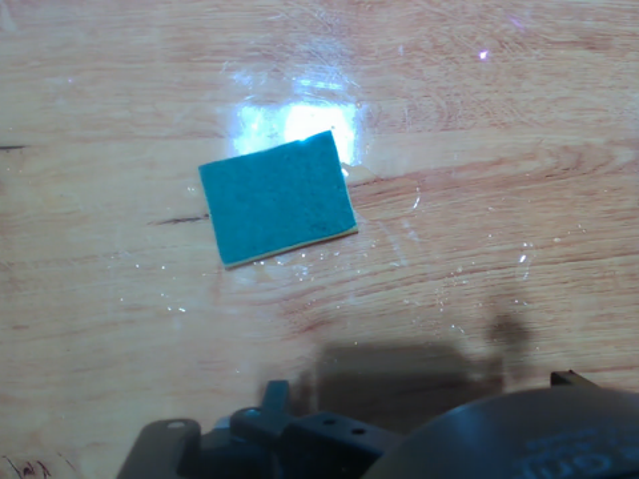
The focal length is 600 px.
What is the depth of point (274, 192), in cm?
40.2
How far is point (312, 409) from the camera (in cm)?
42.7
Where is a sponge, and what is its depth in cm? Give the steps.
Position in the image: (276, 194)
Edge pixels: (211, 217), (343, 182)
Apparent size = sqrt((343 - 211)^2 + (217 - 182)^2) = 137 px
True size ≈ 9.2 cm
Distance = focal length * true size / apparent size = 600 * 9.2 / 137 = 40.3 cm
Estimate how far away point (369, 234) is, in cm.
42.7
